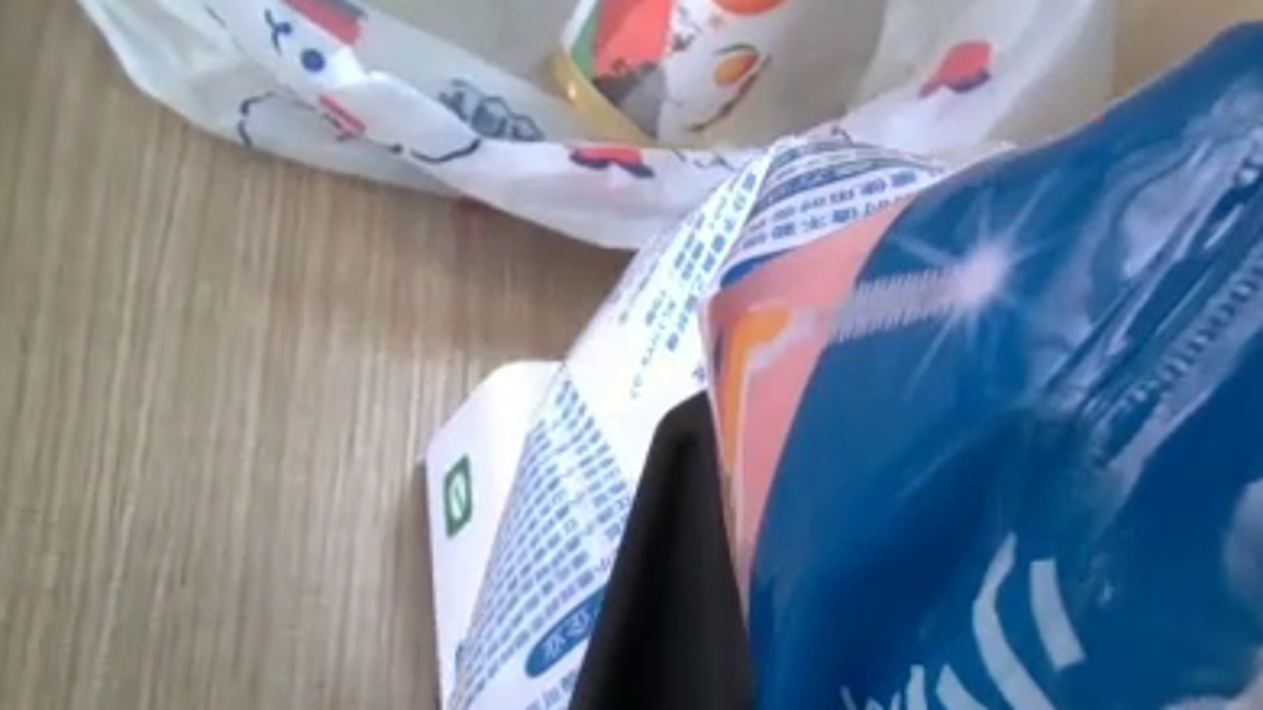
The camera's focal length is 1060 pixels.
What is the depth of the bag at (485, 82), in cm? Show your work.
Actual size: about 29.5 cm
Edges: (137, 82), (1106, 82)
Size in pixels = 1106 - 137 = 969 px
Depth = focal length * actual size / size in pixels = 1060 * 29.5 / 969 = 32.3 cm
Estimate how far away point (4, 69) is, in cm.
27.6
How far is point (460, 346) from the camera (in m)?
0.313
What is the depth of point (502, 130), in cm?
34.7
